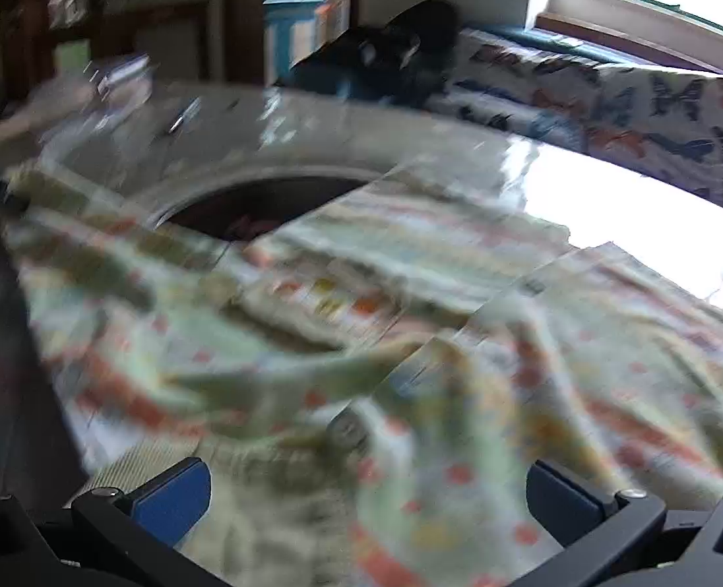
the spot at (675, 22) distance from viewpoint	72.2 inches
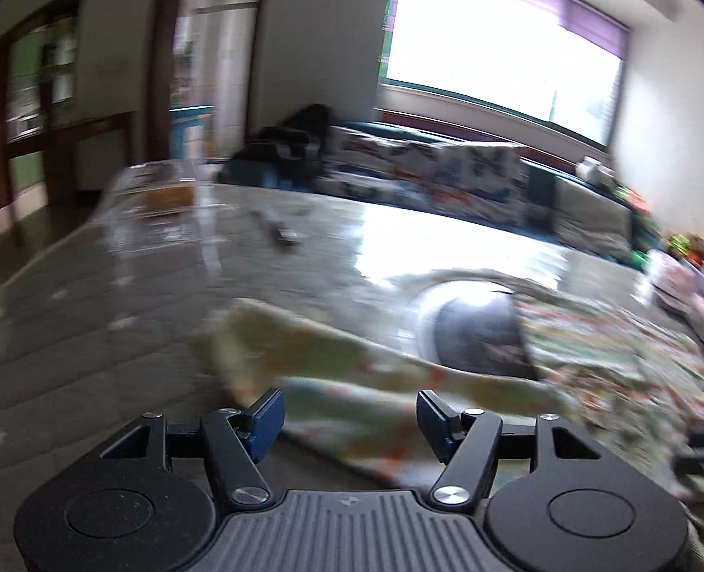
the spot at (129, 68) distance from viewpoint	68.6 inches
